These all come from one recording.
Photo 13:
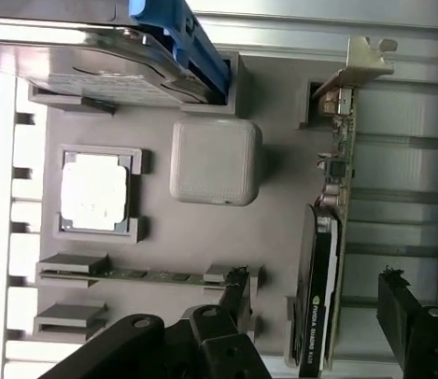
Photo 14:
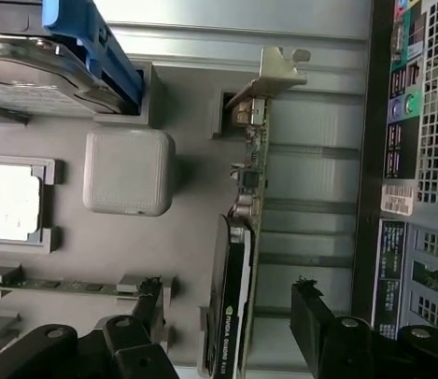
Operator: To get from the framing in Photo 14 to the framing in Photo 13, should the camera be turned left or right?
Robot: left
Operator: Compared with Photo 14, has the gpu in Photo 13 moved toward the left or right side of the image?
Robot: right
